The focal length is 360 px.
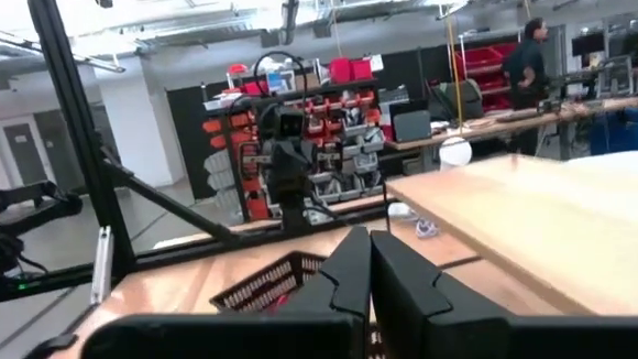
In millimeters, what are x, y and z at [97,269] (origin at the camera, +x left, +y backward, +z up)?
(411, -671, -167)

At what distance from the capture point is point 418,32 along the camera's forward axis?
4.542m

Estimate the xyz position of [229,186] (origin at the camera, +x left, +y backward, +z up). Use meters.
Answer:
(0.707, -2.848, -0.057)

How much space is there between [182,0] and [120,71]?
1.301 meters

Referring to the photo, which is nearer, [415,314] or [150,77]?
[415,314]

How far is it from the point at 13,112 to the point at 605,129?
5.774 meters

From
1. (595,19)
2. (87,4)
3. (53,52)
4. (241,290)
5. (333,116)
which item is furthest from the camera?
(595,19)

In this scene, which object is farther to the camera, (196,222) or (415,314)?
(196,222)

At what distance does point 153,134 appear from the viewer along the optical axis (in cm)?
464.6

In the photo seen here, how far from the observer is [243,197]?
274.5cm

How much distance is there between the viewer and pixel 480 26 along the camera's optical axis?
449.8 centimetres

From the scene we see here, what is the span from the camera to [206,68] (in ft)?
15.052

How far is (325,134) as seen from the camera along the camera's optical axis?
232.1cm

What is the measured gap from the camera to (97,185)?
70.5 cm

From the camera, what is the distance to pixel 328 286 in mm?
67

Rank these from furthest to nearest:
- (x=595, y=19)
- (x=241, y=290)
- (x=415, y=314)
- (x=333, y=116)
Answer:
(x=595, y=19)
(x=333, y=116)
(x=241, y=290)
(x=415, y=314)

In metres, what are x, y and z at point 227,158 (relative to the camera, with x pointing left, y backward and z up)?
(0.703, -2.764, 0.165)

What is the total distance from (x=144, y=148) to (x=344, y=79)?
11.155 ft

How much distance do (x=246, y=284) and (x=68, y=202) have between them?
0.695 metres

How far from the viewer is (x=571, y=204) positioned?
10.71 inches

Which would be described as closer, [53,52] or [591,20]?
[53,52]

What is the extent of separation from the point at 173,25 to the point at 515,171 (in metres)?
4.700

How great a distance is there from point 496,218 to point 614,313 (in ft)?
0.420
